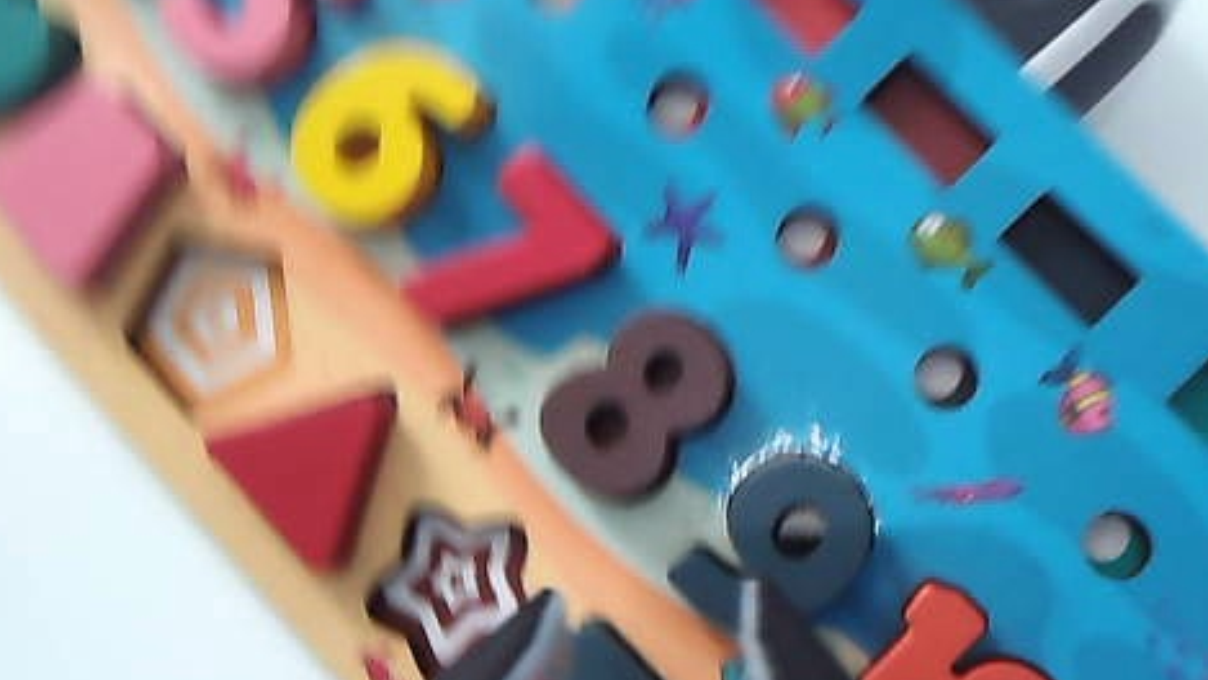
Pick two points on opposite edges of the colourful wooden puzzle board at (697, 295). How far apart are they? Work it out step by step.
True size ≈ 18.3 cm
Opposite edges: (335, 666), (971, 16)
Size in pixels = √((971 - 335)² + (666 - 16)²) = 909 px
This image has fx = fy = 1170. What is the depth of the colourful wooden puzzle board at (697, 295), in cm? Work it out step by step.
Depth = focal length · true size / size in pixels = 1170 · 18.3 / 909 = 23.6 cm
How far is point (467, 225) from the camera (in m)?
0.24
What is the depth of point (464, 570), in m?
0.24
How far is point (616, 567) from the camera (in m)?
0.23
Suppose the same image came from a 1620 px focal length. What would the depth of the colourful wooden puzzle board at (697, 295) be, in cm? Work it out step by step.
Depth = focal length · true size / size in pixels = 1620 · 18.3 / 909 = 32.6 cm
